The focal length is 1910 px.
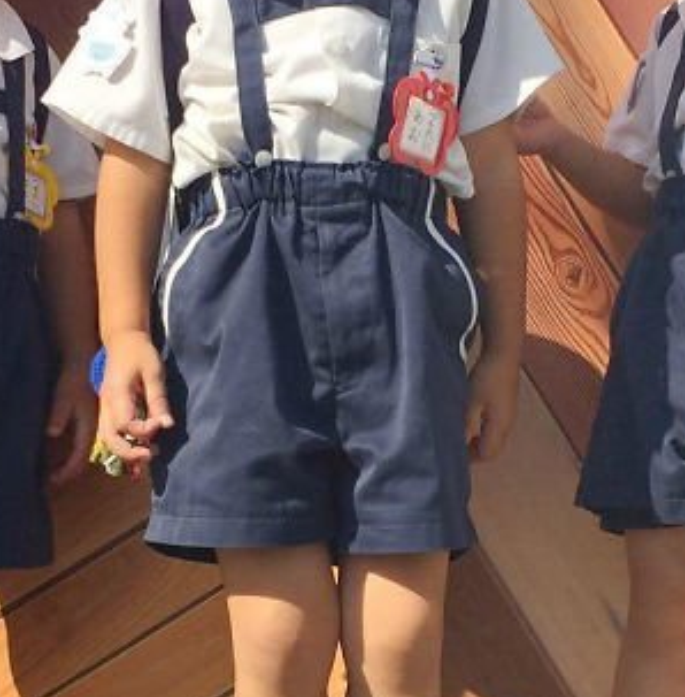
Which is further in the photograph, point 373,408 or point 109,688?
point 109,688

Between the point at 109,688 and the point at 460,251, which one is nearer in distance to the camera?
the point at 460,251

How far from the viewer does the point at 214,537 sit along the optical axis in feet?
6.54

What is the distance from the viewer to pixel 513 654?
8.16ft

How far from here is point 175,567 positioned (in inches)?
98.4

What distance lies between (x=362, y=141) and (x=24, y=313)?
473mm

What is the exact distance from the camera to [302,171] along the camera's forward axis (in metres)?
2.02

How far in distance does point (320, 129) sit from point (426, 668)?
584mm

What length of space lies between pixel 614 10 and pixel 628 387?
0.56m

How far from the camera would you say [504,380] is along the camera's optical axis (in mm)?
2161

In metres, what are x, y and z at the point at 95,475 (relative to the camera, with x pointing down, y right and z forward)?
(0.16, -0.32, 2.49)

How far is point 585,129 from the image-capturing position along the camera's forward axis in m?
2.50

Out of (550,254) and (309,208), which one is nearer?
(309,208)

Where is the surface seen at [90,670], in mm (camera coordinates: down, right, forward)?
(416, -326, 2502)

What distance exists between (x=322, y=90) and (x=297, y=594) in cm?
53

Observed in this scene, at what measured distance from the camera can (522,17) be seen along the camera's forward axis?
2.17m

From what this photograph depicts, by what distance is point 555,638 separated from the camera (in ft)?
8.16

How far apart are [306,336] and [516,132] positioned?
0.45m

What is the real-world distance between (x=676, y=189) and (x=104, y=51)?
67 centimetres

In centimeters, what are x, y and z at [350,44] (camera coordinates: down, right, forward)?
(-32, 1, 203)

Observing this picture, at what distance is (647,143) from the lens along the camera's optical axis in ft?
7.58
